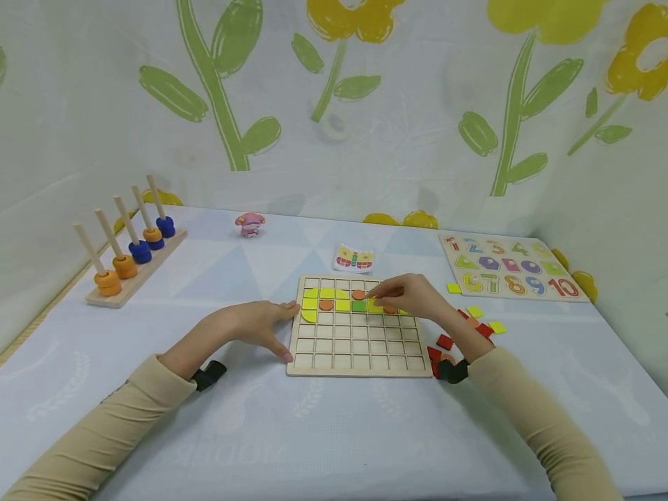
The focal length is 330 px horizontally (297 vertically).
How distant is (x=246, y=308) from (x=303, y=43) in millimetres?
519

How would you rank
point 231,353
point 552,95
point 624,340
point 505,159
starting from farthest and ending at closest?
point 505,159 → point 552,95 → point 624,340 → point 231,353

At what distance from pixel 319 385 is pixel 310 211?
1.528 feet

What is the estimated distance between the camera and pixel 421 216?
2.671 feet

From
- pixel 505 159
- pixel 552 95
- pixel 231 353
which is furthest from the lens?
pixel 505 159

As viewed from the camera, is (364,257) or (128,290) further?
(364,257)

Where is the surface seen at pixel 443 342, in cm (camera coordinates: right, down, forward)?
(18.7, 17.5, 53.9)

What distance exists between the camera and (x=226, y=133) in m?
0.693

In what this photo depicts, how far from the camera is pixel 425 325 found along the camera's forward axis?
56.3 centimetres

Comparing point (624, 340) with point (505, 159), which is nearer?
point (624, 340)

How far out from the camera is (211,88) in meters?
0.635

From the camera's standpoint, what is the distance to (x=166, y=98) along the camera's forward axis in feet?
2.110

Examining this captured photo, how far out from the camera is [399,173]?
74.6 cm

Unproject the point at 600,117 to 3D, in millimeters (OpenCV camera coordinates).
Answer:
(591, -329, 661)

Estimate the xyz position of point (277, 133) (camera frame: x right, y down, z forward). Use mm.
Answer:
(-115, -269, 694)

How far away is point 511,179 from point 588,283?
1.036ft

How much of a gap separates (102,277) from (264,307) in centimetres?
25.9

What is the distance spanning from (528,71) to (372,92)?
314 millimetres

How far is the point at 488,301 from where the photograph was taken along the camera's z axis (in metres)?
0.630

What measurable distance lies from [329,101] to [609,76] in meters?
0.592

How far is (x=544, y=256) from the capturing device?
75.8cm

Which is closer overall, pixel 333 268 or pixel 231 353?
pixel 231 353

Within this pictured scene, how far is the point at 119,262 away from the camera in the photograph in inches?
22.36
